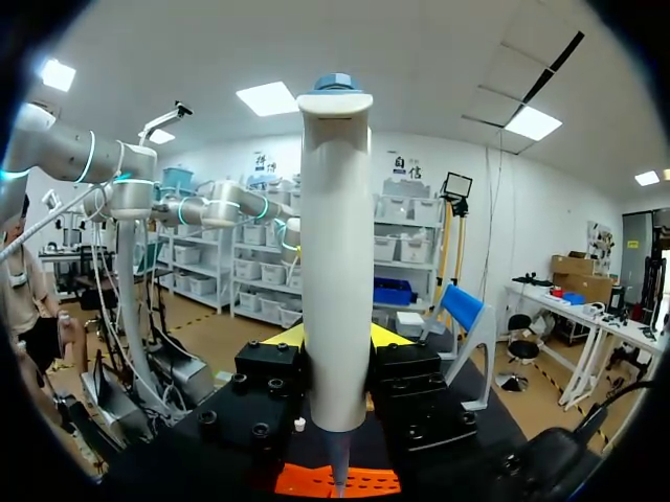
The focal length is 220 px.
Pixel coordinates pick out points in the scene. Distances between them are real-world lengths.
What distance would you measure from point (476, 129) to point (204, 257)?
14.446 ft

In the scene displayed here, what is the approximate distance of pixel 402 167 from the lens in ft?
8.656

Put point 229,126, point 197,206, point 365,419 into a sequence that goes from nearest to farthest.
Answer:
point 365,419, point 197,206, point 229,126

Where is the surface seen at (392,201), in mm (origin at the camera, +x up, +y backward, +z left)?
(432, -2165, -529)

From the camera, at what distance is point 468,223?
97.30 inches

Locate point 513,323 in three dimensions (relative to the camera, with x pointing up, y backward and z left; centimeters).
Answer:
(-70.8, -141.3, -154.3)

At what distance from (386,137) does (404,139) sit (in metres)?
0.242

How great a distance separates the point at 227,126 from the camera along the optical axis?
8.648 ft

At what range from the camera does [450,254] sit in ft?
8.112

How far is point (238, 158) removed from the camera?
3099 mm

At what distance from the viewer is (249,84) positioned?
1721 mm

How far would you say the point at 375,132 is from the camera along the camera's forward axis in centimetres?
270.2

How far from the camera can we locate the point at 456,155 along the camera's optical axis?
249.6cm

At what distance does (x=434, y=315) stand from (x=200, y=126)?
12.073ft

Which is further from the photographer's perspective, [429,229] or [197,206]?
[429,229]

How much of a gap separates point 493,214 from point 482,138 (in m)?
1.045

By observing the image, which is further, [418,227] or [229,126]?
[229,126]

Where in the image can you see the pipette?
[335,241]
